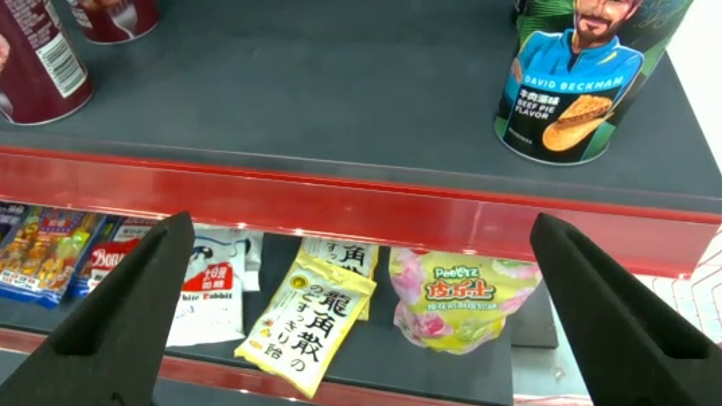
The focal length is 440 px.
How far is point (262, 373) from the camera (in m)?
0.628
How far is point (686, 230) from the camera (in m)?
0.242
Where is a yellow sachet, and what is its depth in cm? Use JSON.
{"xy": [307, 323], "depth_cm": 65.4}
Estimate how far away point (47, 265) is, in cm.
71.7
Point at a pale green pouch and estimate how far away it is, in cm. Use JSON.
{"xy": [456, 296], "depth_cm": 54.4}
